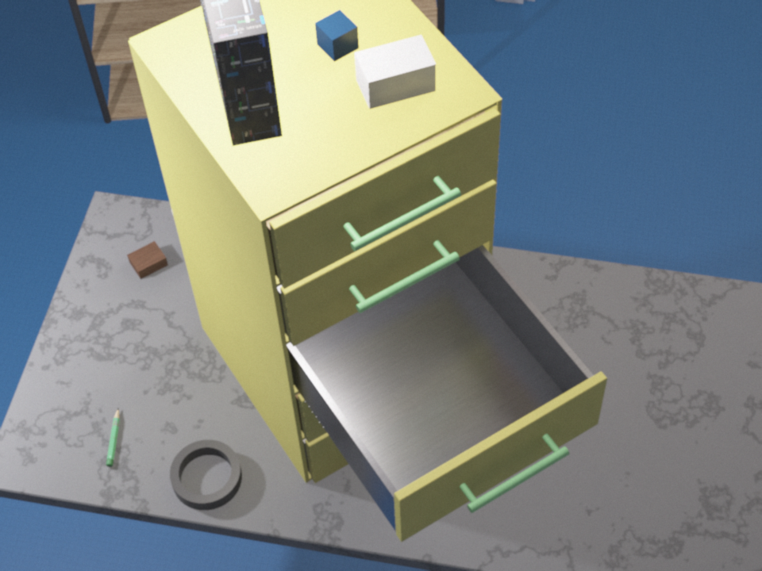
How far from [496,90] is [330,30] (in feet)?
5.515

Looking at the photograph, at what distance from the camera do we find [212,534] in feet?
8.430

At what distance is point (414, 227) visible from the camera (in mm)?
1599

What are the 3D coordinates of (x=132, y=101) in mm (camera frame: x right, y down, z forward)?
(-584, -433, 3192)

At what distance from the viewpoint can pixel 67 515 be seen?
260.1 cm

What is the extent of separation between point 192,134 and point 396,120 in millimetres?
232

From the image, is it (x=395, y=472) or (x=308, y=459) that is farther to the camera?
(x=308, y=459)

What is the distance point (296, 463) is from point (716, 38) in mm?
1820

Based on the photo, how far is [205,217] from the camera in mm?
1692

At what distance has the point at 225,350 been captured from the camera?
2027 millimetres

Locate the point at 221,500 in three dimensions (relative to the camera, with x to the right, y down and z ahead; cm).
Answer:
(-22.7, 30.5, 192.4)

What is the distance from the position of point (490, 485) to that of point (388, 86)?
19.89 inches

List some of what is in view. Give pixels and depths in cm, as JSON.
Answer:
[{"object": "block", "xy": [148, 259], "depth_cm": 216.5}]

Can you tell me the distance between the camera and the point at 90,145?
313.1cm

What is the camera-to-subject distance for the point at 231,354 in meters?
1.998

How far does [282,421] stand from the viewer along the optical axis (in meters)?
1.885

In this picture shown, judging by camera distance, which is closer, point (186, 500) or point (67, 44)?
point (186, 500)

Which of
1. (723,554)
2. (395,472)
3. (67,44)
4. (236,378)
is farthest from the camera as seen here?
(67,44)
